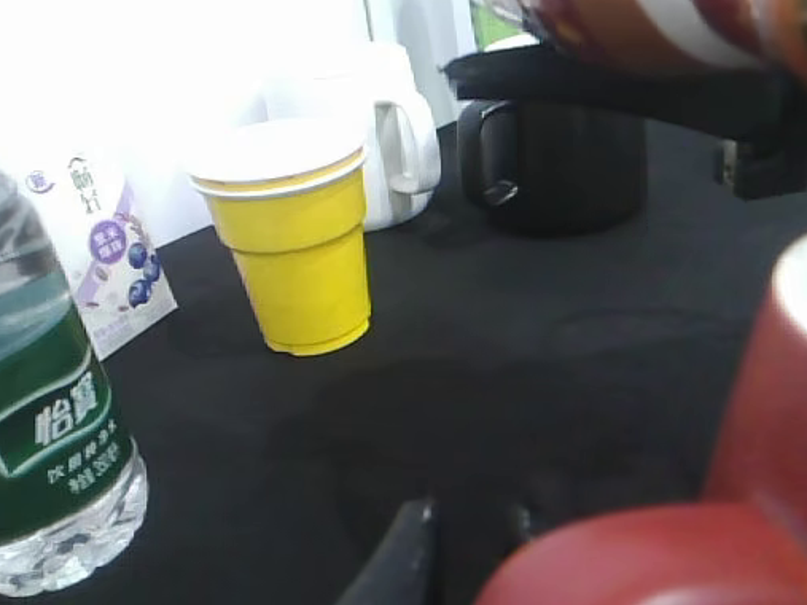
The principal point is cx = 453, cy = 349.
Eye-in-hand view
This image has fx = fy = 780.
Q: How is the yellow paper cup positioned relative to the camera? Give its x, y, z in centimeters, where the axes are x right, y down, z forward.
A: (-6.0, -4.2, 30.1)
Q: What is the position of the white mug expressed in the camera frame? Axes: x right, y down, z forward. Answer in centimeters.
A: (-3.3, -11.8, 41.8)
